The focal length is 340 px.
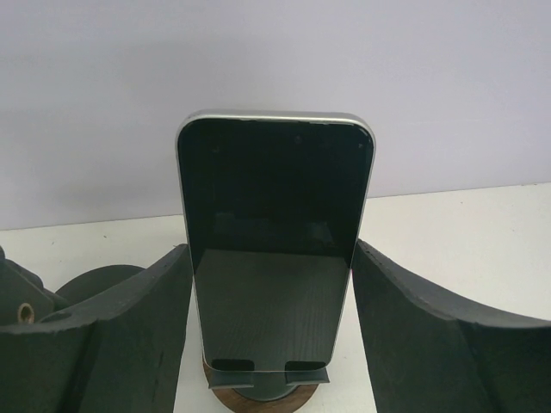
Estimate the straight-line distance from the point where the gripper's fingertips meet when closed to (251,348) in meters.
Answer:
0.059

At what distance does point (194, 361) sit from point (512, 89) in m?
0.308

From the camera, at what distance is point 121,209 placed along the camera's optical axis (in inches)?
11.58

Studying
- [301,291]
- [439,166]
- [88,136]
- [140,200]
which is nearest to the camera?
[301,291]

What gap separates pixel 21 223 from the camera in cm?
28.7

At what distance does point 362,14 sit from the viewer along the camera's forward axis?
17.9 centimetres

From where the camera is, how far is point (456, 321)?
0.065m

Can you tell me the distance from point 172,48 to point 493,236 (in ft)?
1.069

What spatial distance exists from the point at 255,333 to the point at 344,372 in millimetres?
123

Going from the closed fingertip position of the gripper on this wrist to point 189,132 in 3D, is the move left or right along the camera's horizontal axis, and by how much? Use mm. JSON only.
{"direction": "left", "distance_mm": 26}

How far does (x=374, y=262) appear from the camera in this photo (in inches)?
4.60

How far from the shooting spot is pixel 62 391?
6.0 cm

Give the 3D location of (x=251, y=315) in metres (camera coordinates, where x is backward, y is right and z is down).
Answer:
(-0.159, -0.012, 0.049)

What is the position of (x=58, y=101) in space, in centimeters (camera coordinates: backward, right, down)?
(-19.7, -13.0, -6.5)

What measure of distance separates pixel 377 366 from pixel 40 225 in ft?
1.003

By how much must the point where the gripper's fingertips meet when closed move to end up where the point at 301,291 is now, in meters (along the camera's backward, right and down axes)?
(0.000, 0.013, 0.018)

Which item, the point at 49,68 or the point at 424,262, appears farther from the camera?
the point at 424,262

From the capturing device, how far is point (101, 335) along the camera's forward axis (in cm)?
6.8

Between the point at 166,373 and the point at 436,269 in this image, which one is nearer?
the point at 166,373

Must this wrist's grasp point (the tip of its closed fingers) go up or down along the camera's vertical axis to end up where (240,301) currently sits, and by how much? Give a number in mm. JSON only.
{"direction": "down", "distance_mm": 24}

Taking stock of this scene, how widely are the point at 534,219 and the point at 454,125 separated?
0.162m

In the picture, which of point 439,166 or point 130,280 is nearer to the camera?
point 130,280

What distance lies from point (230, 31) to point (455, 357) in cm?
17.8

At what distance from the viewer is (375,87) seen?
22.3 cm

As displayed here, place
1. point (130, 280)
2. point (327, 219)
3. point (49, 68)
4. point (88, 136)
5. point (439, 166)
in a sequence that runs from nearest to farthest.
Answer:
point (130, 280) → point (327, 219) → point (49, 68) → point (88, 136) → point (439, 166)

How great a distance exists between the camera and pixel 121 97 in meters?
0.202

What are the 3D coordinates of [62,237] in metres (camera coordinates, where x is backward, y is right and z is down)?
(-0.292, -0.188, 0.024)
